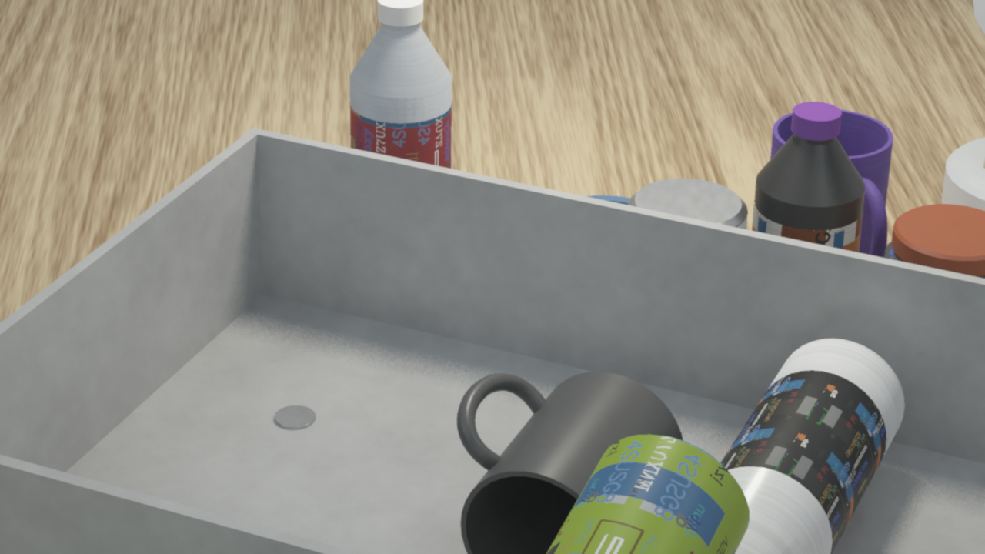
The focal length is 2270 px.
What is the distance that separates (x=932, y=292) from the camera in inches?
51.58

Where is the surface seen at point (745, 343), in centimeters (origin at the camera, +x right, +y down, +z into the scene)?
(15.3, 4.0, 137.7)

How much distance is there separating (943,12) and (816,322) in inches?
28.28

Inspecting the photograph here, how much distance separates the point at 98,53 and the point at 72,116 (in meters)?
0.126

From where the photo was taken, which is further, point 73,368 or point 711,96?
point 711,96

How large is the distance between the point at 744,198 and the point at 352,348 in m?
0.359

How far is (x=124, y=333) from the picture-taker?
1.351 m

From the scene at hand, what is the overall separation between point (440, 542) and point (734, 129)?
60.5cm

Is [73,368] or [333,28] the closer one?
[73,368]

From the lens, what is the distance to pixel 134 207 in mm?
1630

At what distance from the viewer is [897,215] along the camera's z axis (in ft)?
5.374

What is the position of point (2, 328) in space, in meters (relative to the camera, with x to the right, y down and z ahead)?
(-0.265, 0.028, 1.232)

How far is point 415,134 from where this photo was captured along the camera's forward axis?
1508 mm

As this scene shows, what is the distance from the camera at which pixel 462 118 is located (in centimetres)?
177.4

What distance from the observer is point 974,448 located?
4.408ft

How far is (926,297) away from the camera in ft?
4.308

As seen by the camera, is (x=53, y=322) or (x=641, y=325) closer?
(x=53, y=322)
